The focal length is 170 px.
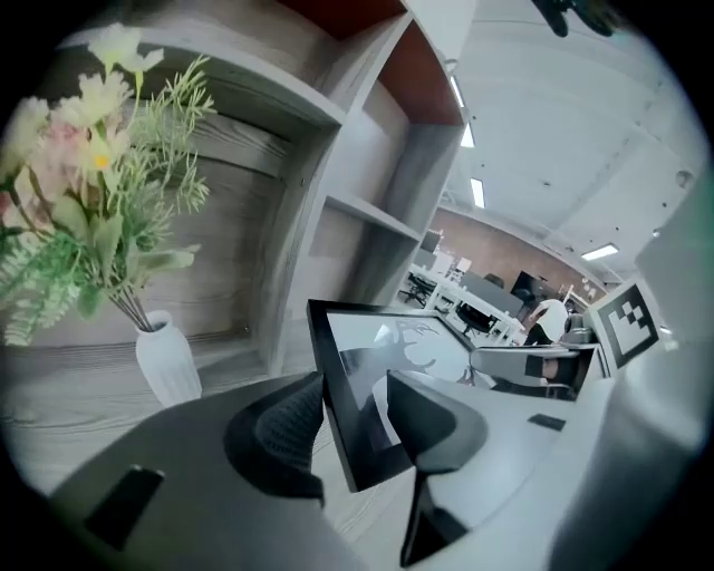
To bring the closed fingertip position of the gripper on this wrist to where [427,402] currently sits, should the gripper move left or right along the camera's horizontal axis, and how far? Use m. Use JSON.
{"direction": "right", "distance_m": 0.024}

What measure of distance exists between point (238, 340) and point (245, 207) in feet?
0.746

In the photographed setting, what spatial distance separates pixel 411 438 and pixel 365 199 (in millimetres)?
395

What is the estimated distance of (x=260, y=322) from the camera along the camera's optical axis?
0.789ft

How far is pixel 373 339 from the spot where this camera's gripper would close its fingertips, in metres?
0.026

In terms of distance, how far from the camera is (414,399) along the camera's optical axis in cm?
7.0

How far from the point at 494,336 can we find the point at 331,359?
189.00 inches

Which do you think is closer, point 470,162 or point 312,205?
point 312,205

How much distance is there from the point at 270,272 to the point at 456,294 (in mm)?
2501

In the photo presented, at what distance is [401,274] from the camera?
1.203ft

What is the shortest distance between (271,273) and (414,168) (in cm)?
37.0

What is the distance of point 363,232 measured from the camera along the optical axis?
39.8 centimetres

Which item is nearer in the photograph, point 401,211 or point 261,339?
point 261,339

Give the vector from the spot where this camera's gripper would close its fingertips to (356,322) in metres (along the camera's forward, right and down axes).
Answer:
(0.031, -0.008, -0.022)

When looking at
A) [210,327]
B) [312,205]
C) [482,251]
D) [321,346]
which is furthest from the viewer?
[482,251]

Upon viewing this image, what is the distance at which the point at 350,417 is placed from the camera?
0.284 ft

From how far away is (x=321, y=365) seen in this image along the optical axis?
0.104 m

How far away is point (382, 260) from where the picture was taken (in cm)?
39.7

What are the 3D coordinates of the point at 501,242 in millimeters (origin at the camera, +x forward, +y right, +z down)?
(3910, 4202, -1255)

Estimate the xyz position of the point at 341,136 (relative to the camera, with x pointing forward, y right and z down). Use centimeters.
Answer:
(12.5, -1.3, -13.8)

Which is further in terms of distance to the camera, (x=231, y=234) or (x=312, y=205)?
(x=231, y=234)

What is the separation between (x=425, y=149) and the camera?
0.304 metres

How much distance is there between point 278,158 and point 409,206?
275 millimetres

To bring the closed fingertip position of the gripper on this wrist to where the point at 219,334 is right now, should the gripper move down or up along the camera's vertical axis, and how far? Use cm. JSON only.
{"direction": "down", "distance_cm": 3.3}

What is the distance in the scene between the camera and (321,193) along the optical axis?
0.470 ft

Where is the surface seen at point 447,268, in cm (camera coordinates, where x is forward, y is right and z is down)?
(229.8, 135.1, -26.0)

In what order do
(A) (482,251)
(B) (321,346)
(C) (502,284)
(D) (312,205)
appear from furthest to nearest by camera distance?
(A) (482,251)
(C) (502,284)
(D) (312,205)
(B) (321,346)
